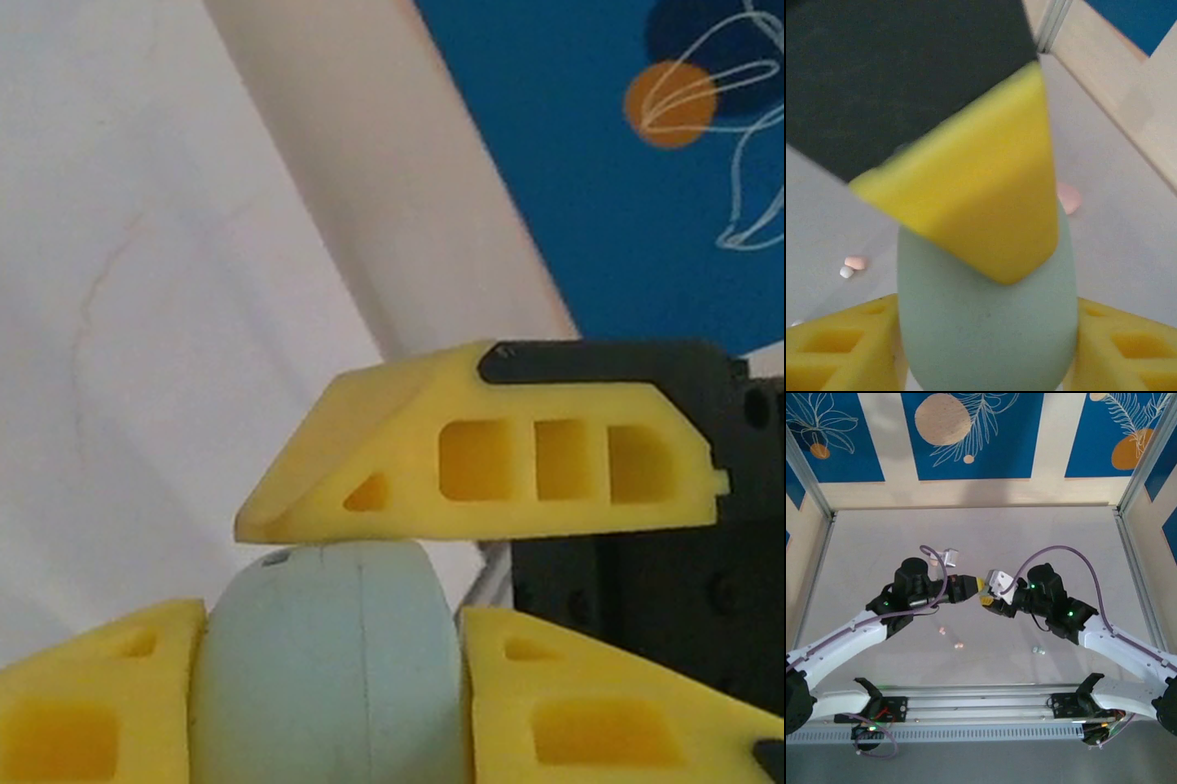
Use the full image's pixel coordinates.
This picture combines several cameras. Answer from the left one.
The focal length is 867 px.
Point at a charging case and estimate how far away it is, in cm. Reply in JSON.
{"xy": [334, 705], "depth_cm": 7.1}
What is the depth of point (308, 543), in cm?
10.5
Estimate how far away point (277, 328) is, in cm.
57.2
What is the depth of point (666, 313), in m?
0.653
